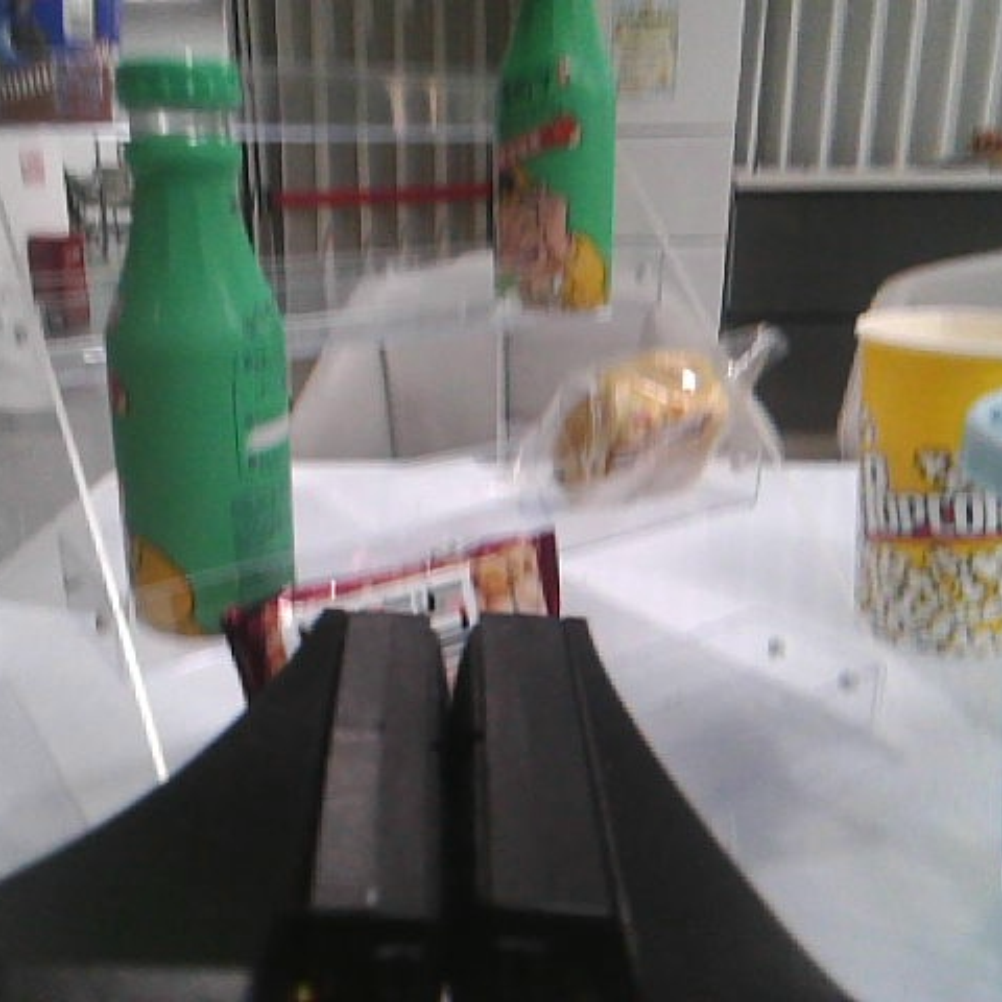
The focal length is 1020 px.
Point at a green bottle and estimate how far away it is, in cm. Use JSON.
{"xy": [195, 339], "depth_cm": 35.8}
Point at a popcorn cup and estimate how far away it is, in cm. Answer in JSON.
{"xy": [934, 547], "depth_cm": 56.9}
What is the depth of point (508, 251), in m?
0.557
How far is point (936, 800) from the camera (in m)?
0.457
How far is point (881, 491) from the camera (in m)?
0.585
